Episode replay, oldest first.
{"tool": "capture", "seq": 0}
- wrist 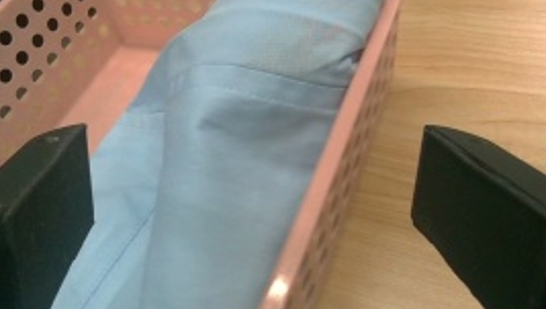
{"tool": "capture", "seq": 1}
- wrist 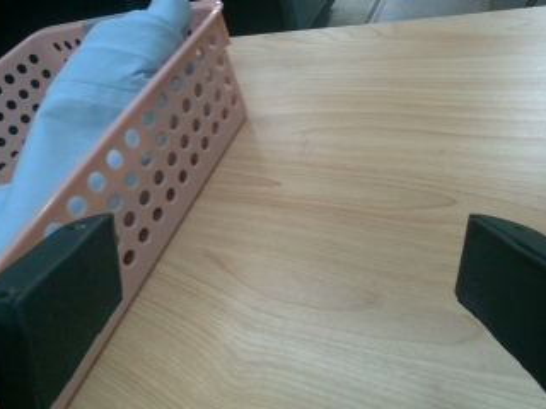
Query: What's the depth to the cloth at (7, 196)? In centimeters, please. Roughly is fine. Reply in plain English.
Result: From where the picture was taken, the cloth at (7, 196) is about 16 cm away.
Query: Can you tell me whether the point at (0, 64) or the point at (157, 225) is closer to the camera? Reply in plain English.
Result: Between the point at (157, 225) and the point at (0, 64), the nearer to the camera turns out to be the point at (157, 225).
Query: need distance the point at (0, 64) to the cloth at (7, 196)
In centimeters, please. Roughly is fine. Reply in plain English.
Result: The actual distance between the point at (0, 64) and the cloth at (7, 196) is close to 21 cm.
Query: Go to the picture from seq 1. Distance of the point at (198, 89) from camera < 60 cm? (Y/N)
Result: Y.
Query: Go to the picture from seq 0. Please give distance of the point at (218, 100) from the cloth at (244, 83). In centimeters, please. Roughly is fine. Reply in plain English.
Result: Measured in 3D, the distance from the point at (218, 100) to the cloth at (244, 83) is 1 cm.
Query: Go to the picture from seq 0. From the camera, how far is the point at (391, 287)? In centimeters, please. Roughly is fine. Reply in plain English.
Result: The point at (391, 287) is at a depth of 19 cm.
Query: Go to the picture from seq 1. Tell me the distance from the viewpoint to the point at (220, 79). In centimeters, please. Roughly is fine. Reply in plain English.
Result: The point at (220, 79) is at a depth of 25 cm.
